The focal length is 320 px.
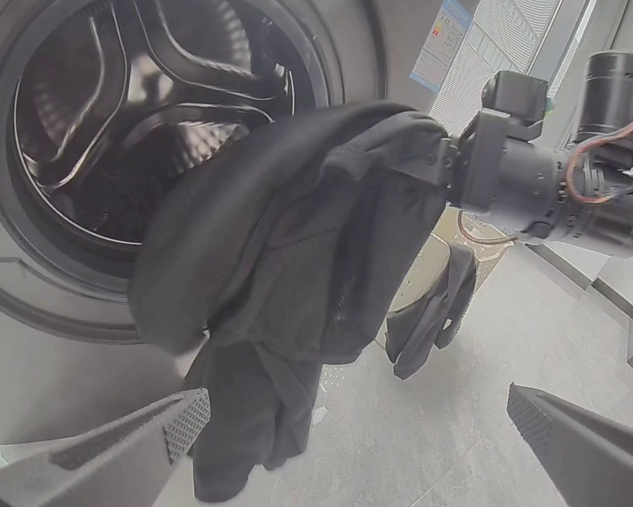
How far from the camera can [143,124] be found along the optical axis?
1.517 ft

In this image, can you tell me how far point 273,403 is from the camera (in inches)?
10.35

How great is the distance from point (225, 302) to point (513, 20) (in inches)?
71.66

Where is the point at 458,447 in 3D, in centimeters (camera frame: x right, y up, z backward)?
(31.0, -44.8, -61.9)

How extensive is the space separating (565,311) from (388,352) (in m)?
1.396

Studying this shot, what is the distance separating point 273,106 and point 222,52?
0.484 feet

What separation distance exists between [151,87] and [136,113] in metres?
0.047

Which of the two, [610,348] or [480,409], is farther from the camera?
[610,348]

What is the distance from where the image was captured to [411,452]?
58.8 cm

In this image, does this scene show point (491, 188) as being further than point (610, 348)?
No

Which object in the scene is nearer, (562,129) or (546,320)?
(546,320)

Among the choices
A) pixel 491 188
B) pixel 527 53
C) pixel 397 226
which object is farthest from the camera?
pixel 527 53

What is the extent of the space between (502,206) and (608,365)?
1.677 metres

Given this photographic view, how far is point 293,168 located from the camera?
0.169 meters

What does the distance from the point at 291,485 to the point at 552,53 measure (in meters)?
2.225

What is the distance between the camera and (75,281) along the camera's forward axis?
0.901 feet

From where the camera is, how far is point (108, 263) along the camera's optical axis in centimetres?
32.0

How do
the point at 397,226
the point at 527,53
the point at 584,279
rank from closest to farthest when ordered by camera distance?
the point at 397,226 → the point at 527,53 → the point at 584,279

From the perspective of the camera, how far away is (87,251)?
309 millimetres

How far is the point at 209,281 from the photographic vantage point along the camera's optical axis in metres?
0.171

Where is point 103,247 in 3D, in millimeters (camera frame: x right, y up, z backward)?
(-243, 4, -330)

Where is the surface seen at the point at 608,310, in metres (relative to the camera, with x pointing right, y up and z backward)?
(2.076, -0.452, -1.723)

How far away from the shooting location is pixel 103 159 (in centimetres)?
46.1
